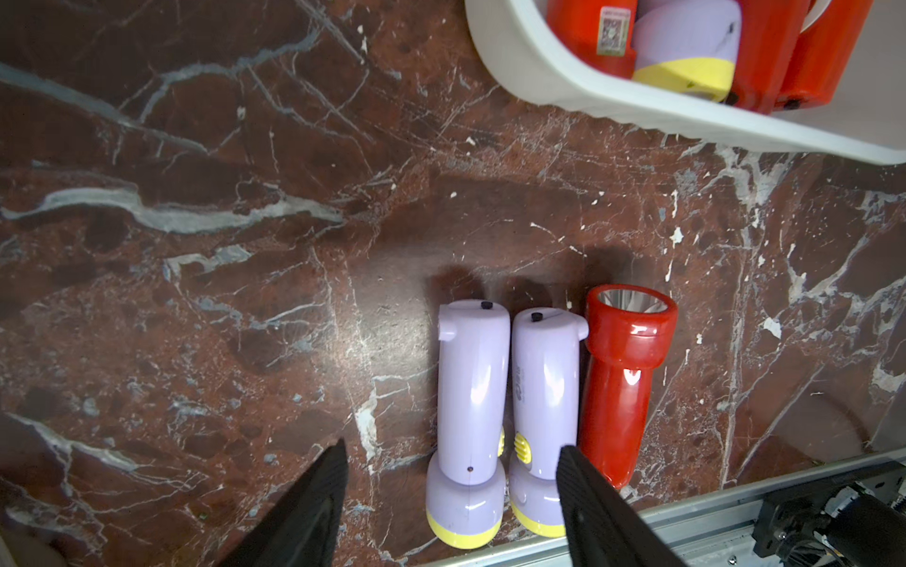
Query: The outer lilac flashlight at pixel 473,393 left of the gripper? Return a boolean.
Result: False
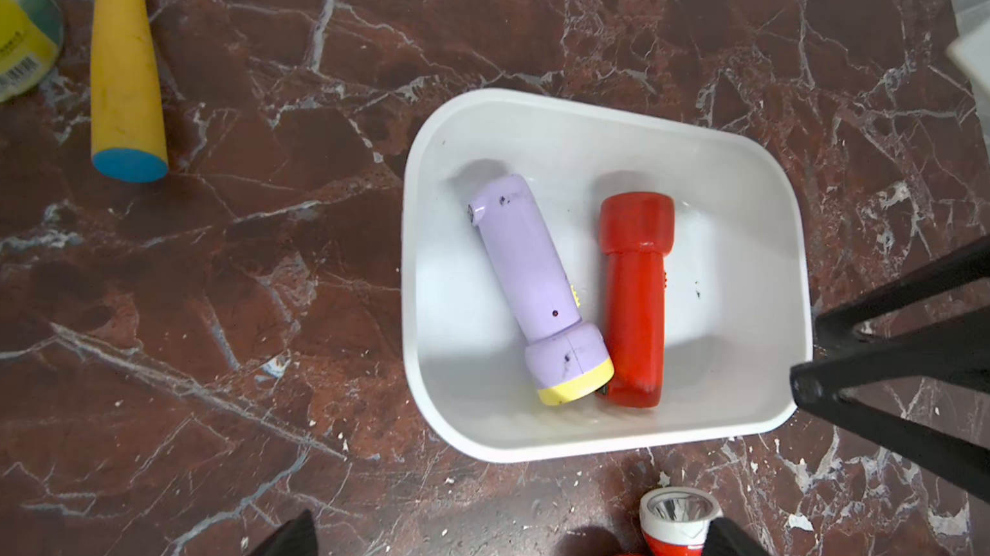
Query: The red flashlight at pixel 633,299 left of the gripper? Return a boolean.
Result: False
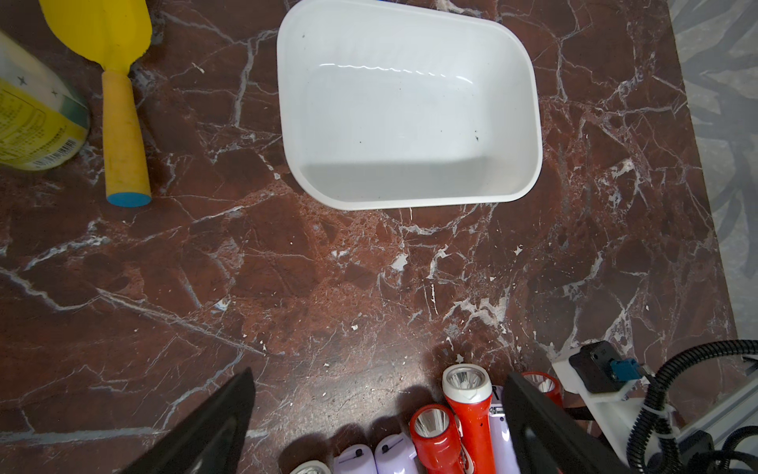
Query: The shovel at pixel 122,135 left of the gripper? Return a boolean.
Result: True
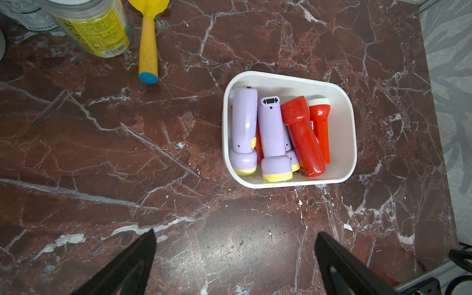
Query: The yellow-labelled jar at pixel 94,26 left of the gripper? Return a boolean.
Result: True
